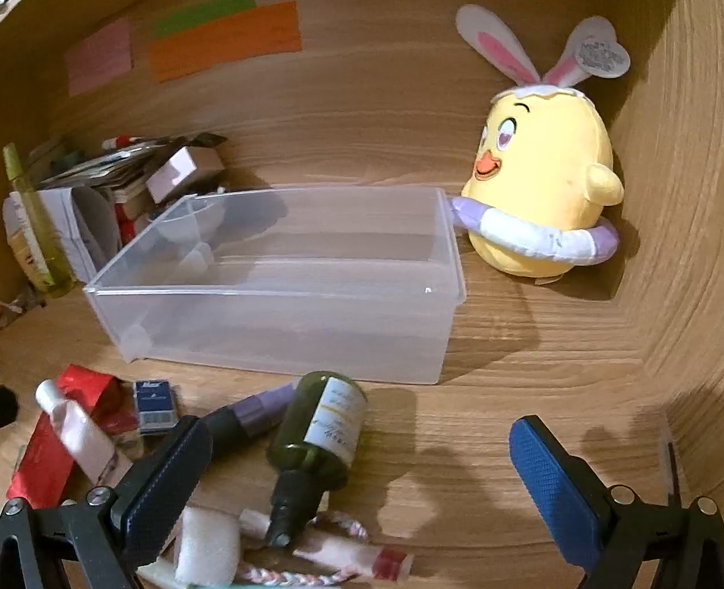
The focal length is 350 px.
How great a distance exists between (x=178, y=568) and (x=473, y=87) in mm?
453

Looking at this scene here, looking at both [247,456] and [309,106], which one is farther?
[309,106]

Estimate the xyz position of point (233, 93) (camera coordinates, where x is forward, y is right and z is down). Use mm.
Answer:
(358, -153, -245)

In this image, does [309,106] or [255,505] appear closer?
[255,505]

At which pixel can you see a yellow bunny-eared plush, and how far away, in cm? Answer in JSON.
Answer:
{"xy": [538, 198], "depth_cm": 23.3}

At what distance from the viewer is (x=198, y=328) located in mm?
213

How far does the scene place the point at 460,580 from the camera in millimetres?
121

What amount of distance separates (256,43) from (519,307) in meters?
0.395

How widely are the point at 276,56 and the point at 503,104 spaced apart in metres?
0.251

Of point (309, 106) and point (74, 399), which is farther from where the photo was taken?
point (309, 106)

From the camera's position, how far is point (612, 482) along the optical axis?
14.7cm

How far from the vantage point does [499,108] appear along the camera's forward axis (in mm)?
260

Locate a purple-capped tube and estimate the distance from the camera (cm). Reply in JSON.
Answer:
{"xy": [246, 416], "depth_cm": 18.6}

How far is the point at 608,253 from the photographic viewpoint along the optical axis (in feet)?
0.735

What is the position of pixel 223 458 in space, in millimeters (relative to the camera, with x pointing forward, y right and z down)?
(182, -82, 96)

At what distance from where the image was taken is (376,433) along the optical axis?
19.5 centimetres

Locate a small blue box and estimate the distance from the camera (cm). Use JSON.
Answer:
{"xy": [156, 403], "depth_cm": 20.2}

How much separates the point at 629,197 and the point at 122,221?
54.1 cm

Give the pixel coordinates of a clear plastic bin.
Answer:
(275, 290)

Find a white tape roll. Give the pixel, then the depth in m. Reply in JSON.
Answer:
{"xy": [209, 548], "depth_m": 0.109}

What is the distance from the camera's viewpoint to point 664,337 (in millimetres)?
191

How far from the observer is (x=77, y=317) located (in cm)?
30.4

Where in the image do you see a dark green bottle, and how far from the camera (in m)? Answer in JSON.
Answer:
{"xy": [318, 433], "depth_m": 0.150}
